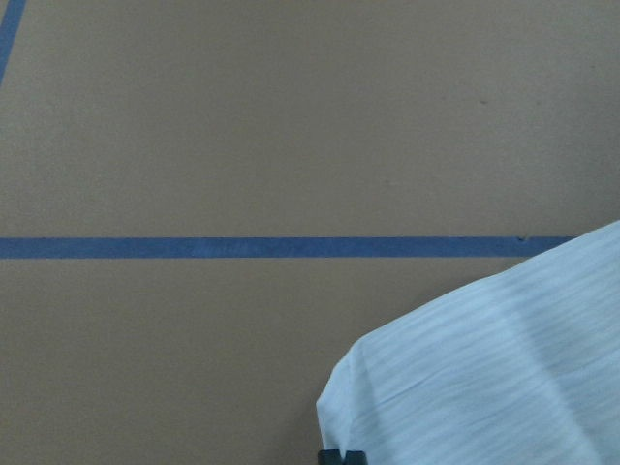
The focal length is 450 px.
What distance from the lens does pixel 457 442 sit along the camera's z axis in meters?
0.178

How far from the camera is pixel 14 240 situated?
0.681 feet

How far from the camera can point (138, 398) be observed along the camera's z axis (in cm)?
18.5

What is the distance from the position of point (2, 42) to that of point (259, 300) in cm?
20.6

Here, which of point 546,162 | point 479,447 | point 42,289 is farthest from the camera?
point 546,162

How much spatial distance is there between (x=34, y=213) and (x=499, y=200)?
0.728 feet

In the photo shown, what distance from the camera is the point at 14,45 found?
247 millimetres

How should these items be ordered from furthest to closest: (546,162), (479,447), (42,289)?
(546,162) > (42,289) > (479,447)

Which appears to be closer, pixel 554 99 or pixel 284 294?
pixel 284 294

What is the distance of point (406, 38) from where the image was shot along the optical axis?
0.252 metres

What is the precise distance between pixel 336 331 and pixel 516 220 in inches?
4.01

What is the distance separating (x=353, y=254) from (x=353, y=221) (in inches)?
0.65

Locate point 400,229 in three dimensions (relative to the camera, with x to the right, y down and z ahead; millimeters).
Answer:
(42, -3, 212)

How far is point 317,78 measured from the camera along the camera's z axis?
0.242 meters

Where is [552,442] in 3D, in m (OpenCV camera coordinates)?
(0.095, 0.081, 0.176)

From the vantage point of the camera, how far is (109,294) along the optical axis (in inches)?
7.86

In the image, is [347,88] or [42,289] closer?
[42,289]

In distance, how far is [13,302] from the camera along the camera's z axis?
0.198m

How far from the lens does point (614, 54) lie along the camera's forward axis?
0.251 meters

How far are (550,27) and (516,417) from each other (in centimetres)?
21.4

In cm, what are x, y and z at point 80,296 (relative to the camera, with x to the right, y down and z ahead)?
(-10.1, 2.7, 19.9)
